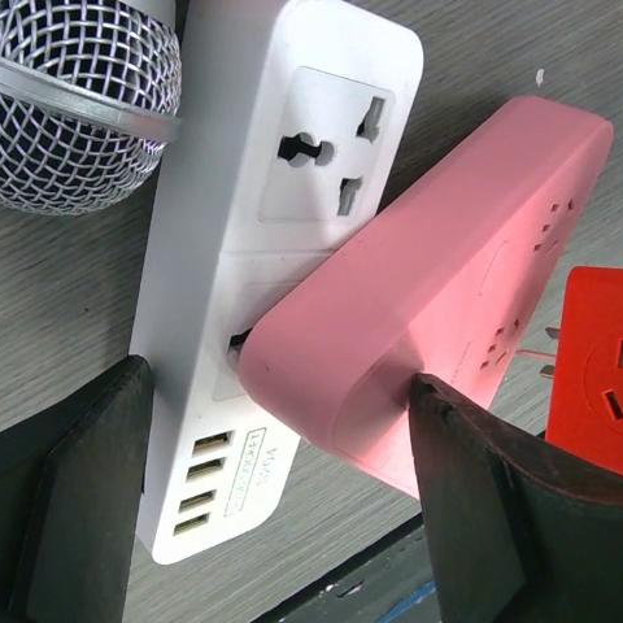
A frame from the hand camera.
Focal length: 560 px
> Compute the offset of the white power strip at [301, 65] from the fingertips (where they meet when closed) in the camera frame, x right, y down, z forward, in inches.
0.2, -2.7, -1.4
